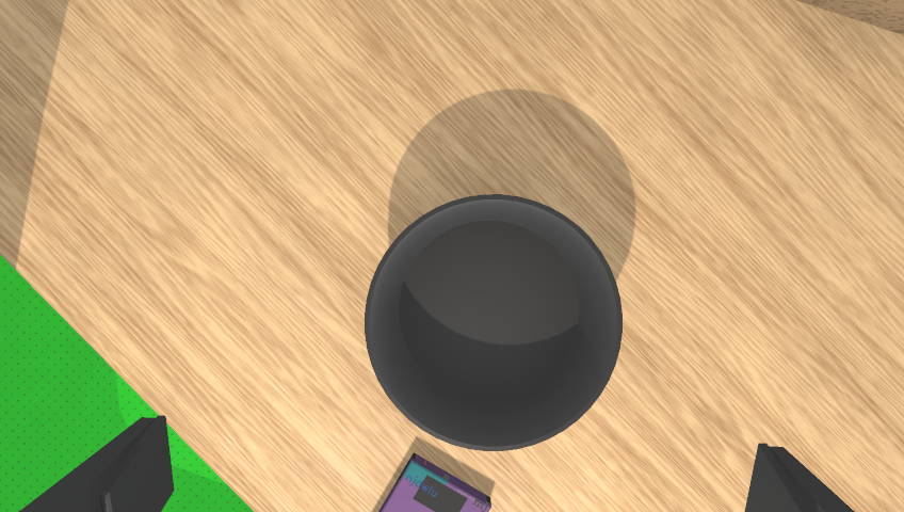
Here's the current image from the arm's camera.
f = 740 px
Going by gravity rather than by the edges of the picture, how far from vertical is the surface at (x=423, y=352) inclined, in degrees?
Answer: 90
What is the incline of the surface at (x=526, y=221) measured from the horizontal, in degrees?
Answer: 77
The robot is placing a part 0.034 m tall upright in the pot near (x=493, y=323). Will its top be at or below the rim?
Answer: Yes
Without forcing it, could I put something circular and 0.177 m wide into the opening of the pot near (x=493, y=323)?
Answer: No
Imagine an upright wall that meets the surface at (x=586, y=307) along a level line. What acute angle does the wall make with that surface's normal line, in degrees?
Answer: 77
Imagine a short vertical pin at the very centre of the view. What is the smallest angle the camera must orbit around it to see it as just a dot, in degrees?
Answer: 2
